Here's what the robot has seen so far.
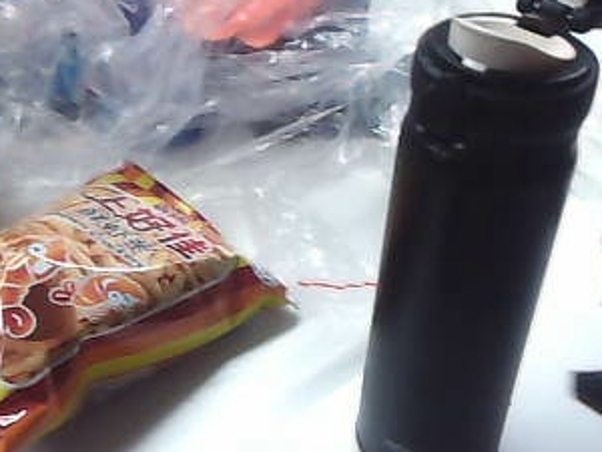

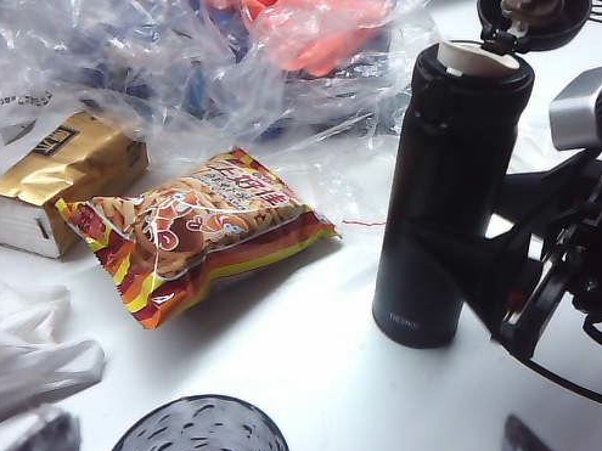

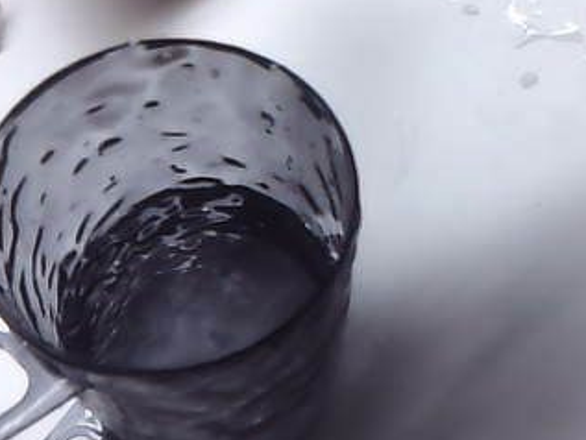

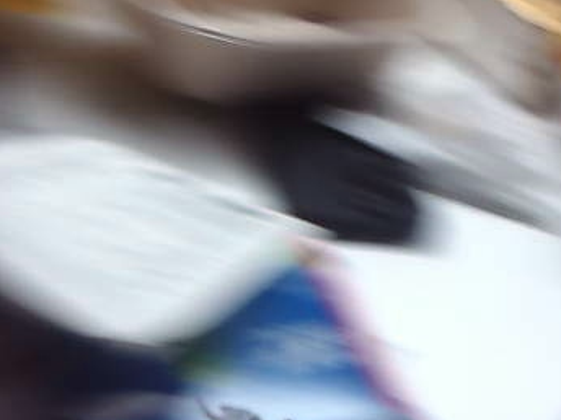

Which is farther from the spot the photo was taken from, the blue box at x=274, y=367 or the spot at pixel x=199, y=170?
the spot at pixel x=199, y=170
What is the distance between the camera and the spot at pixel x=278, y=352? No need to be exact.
~0.24 m
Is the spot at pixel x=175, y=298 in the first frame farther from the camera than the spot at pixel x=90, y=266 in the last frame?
yep
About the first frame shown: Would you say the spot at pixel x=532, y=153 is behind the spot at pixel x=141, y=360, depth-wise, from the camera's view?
nope
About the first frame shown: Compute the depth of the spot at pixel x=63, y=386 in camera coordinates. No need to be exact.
~0.38 m
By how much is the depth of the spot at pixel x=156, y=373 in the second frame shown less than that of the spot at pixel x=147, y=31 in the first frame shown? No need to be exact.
0.12 m
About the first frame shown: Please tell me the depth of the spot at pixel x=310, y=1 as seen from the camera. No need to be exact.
~0.57 m
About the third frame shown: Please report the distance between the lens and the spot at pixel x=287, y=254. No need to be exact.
~0.25 m
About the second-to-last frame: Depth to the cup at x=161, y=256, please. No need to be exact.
~0.25 m
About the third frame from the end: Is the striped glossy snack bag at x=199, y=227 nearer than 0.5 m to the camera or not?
yep
